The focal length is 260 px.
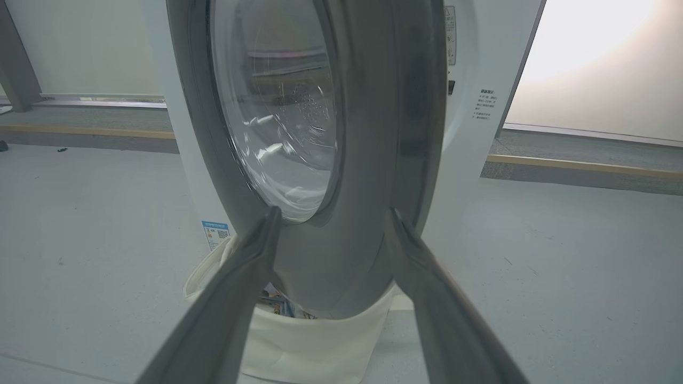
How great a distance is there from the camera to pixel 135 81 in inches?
52.15

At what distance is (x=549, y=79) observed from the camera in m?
1.339

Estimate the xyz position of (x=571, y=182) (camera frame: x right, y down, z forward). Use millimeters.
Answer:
(1108, -23, 1198)

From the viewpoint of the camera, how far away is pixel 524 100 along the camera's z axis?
1.402m

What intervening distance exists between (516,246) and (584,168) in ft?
2.304

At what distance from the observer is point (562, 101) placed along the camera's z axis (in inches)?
54.61

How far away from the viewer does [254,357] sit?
0.427 m

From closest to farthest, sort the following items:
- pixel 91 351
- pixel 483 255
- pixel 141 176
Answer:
pixel 91 351 < pixel 483 255 < pixel 141 176

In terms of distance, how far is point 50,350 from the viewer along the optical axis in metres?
0.498

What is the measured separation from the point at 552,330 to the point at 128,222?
4.125ft

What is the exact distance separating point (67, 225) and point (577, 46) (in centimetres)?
229.8

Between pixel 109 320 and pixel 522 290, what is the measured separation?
1.015m

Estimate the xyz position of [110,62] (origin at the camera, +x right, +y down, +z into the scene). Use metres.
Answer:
(-1.160, -0.638, 1.281)

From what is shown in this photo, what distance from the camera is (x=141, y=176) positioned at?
1137mm

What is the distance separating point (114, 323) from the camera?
0.562m

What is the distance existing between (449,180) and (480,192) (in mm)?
721

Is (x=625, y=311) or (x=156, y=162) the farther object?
(x=156, y=162)

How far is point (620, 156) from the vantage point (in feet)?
4.069

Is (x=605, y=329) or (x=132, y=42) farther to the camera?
(x=132, y=42)

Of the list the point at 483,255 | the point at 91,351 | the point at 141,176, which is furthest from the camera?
the point at 141,176

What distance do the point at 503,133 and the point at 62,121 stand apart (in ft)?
7.697

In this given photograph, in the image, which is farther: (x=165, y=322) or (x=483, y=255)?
(x=483, y=255)

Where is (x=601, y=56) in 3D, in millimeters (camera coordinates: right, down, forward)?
(1342, -668, 1242)
